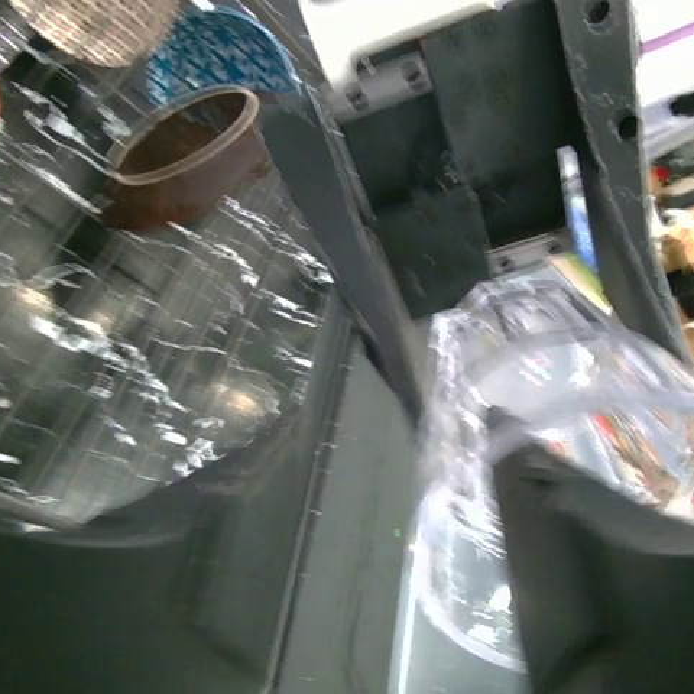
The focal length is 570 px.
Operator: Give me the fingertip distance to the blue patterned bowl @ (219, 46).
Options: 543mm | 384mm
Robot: 384mm
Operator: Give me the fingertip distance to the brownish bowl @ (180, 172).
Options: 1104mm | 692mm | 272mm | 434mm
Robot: 272mm
